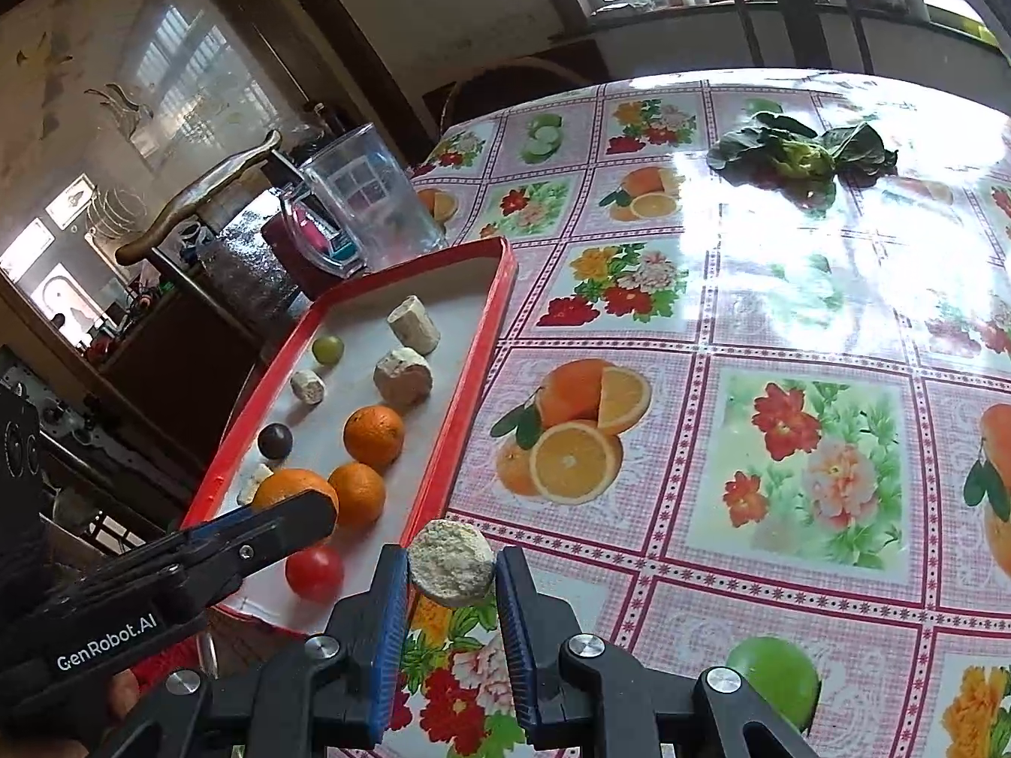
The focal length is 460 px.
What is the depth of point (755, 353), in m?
0.19
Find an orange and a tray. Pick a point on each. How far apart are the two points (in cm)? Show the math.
Orange: at (375, 429), depth ≈ 25.6 cm
Tray: at (463, 283), depth ≈ 35.4 cm
Gap across the image ≈ 13.0 cm
Depth gap = 35.4 - 25.6 = 9.8 cm
Straight-line distance = √(gap across the image² + depth gap²) = √(13.0² + 9.8²) = 16.3 cm
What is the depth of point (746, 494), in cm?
15.8
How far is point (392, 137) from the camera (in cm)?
160.3
